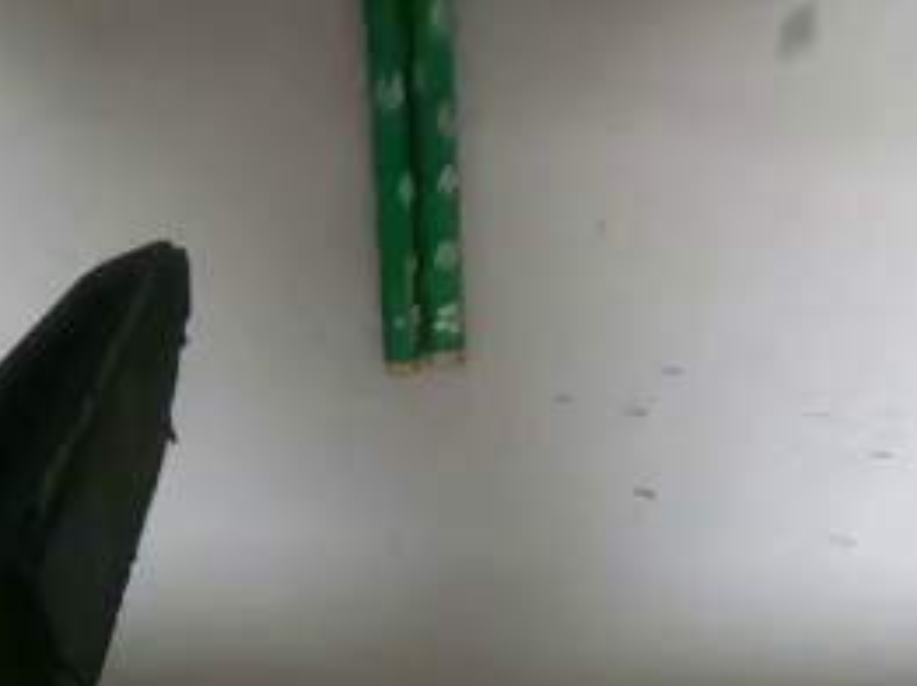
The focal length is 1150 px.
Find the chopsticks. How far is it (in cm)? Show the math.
Pixel: (418, 106)
Edge pixels: (367, 30), (454, 27)
Size in pixels = sqrt((454 - 367)^2 + (30 - 27)^2) = 87 px
Real size ≈ 1.5 cm
Depth = focal length * real size / size in pixels = 1150 * 1.5 / 87 = 19.8 cm
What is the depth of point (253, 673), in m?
0.230
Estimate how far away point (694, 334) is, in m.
0.227
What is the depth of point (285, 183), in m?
0.207
